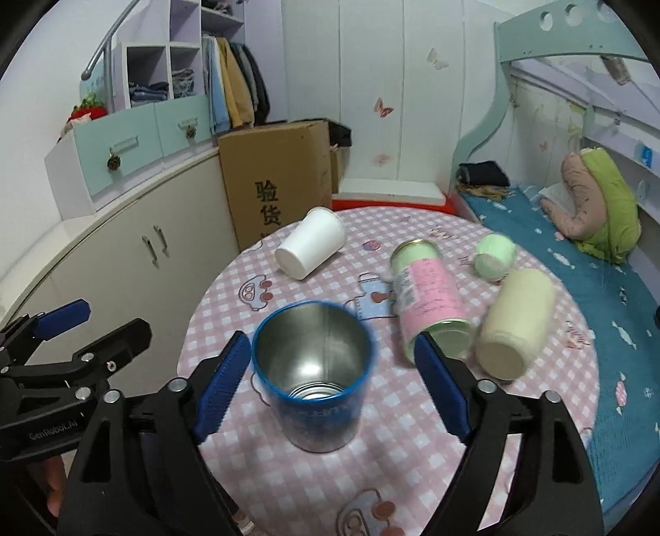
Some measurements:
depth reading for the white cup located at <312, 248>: 32.7 cm.
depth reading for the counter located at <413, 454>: 15.8 cm.
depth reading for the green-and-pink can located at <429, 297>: 21.5 cm.
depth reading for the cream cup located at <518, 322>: 17.6 cm.
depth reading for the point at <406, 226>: 45.6 cm.
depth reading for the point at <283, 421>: 13.9 cm.
